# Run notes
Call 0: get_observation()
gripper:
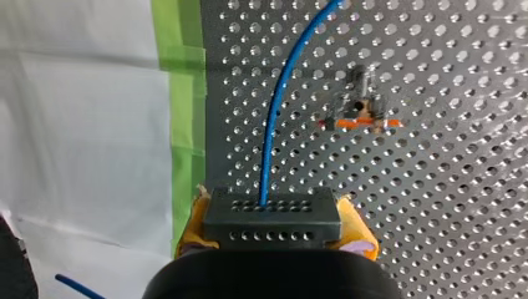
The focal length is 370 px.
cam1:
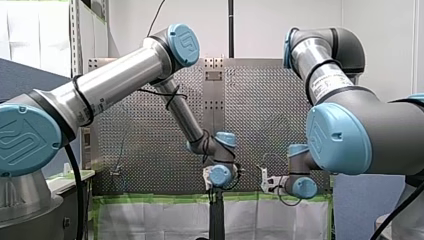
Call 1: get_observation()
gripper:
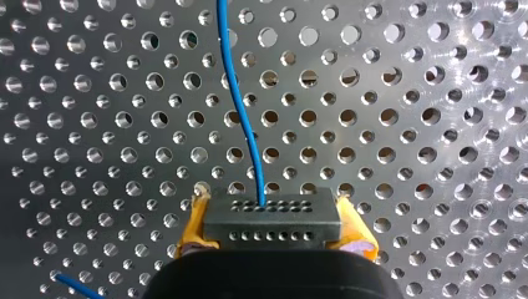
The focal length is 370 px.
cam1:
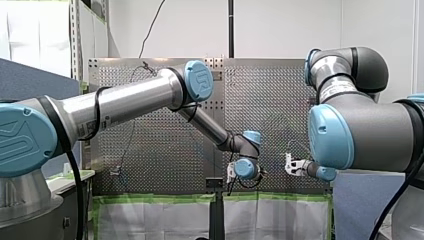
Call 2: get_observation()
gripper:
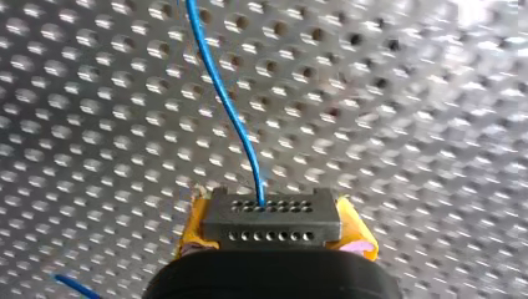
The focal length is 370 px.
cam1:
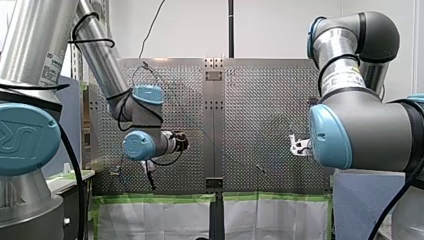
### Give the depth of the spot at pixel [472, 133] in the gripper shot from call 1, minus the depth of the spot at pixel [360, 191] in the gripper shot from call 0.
-192mm

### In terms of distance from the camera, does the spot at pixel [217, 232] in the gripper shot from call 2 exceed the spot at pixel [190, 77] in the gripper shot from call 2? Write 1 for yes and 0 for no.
0

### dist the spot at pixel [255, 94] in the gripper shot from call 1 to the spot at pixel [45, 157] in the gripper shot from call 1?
128mm

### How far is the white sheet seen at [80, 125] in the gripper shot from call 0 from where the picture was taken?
450mm

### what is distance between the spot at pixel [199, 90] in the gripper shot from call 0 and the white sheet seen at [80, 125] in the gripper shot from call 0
169mm

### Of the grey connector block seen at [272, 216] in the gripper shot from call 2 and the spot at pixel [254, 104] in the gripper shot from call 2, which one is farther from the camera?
the spot at pixel [254, 104] in the gripper shot from call 2

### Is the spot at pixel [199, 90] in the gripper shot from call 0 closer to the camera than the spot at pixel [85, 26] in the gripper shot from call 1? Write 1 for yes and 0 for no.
0

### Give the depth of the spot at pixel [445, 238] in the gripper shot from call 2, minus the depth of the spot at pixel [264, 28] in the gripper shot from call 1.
55mm

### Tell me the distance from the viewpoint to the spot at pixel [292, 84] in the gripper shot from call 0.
358mm

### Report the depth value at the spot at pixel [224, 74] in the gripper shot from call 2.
206mm

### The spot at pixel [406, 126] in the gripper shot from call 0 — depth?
346mm

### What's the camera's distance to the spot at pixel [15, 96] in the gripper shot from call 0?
460mm

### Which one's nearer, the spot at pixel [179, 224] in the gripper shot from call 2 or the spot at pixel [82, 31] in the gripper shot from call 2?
the spot at pixel [82, 31] in the gripper shot from call 2

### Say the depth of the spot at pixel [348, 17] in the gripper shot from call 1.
179mm

